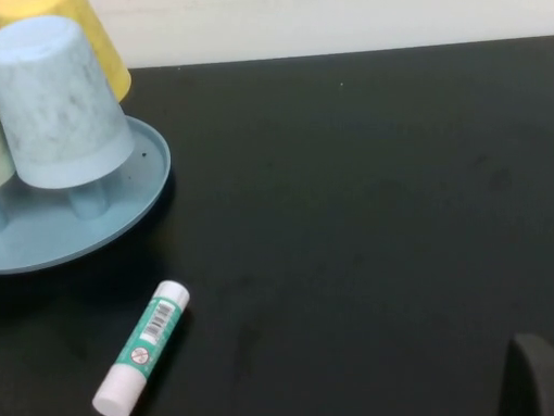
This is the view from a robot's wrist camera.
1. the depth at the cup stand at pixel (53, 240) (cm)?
I'd say 40.6 cm.
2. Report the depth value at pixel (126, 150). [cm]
Maybe 38.0 cm.
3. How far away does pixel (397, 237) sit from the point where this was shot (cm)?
39.4 cm from the camera.
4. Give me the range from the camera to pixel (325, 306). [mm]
Roughly 359 mm from the viewpoint.
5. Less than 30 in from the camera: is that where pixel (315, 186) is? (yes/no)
yes
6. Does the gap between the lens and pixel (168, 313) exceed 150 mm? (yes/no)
yes
